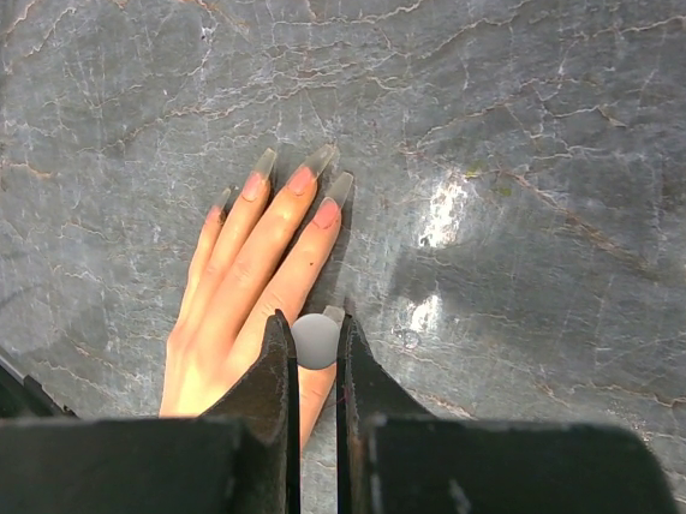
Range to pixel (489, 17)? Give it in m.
The distance from the camera to pixel (489, 17) is 0.144 metres.
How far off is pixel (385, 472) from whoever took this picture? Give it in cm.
In this image, the depth of pixel (385, 472) is roughly 3.5 centimetres.
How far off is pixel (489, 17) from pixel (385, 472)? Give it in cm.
A string stretched from pixel (385, 472) to pixel (489, 17) would measure 14.7 centimetres.
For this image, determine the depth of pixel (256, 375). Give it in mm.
Along the camera's viewing axis, pixel (256, 375) is 98 millimetres out.
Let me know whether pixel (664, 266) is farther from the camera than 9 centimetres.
yes
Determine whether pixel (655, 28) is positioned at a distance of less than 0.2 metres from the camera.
yes
